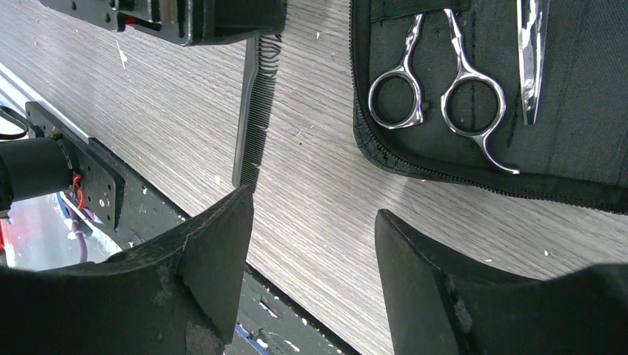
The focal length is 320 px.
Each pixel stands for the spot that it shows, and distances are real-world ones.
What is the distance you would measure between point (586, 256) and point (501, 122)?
0.067 m

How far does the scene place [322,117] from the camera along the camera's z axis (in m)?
0.184

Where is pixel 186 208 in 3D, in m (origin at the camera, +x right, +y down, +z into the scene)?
(-0.113, 0.026, 0.278)

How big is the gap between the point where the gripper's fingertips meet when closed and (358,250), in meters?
0.058

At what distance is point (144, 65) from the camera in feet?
0.859

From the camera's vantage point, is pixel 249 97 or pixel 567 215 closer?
pixel 567 215

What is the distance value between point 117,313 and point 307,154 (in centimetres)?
15.0

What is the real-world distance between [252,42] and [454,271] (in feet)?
0.582

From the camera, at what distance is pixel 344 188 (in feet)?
0.615

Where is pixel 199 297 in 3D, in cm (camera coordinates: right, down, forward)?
(-3.2, 3.3, 8.7)

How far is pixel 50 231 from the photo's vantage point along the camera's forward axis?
471 mm

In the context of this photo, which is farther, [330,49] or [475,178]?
[330,49]

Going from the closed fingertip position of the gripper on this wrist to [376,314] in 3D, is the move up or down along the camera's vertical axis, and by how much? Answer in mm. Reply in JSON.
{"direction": "down", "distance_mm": 67}

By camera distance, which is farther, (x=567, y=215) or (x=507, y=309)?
(x=567, y=215)

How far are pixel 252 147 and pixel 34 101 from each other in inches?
14.02

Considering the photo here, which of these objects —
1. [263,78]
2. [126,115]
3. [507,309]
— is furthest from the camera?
[126,115]

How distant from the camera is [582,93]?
116mm

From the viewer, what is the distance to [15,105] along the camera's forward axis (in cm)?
43.5

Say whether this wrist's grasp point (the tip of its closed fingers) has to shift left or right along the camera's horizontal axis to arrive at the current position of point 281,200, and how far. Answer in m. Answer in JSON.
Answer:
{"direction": "left", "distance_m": 0.020}

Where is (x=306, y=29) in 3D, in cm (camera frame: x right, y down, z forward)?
(-0.5, -8.2, 17.6)

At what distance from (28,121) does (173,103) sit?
274mm

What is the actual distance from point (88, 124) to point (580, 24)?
403mm

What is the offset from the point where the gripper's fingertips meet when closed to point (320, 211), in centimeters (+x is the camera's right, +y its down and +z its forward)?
(0.6, 0.4, 5.2)

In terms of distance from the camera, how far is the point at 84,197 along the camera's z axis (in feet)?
1.189

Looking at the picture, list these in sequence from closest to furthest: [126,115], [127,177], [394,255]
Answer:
1. [394,255]
2. [126,115]
3. [127,177]

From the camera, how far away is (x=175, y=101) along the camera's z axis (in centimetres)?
25.1

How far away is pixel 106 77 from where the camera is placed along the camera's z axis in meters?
0.297
